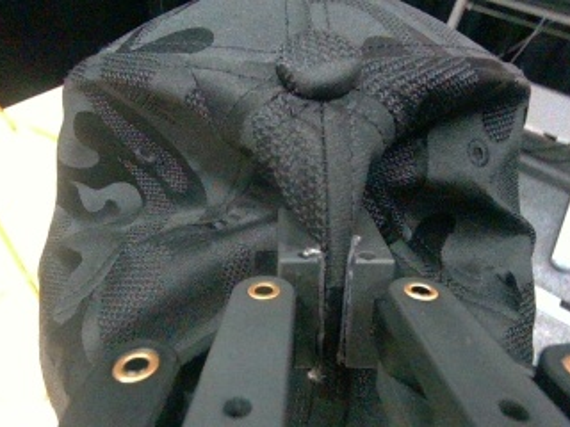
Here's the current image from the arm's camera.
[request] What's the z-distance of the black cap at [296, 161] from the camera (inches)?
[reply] 3.5 in
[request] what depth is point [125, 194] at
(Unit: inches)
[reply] 5.1 in
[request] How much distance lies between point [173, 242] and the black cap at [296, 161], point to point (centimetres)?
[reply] 4.3 cm
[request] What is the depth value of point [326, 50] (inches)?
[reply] 3.7 in
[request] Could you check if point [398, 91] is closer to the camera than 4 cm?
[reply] No
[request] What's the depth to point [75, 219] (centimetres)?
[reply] 13.5 cm
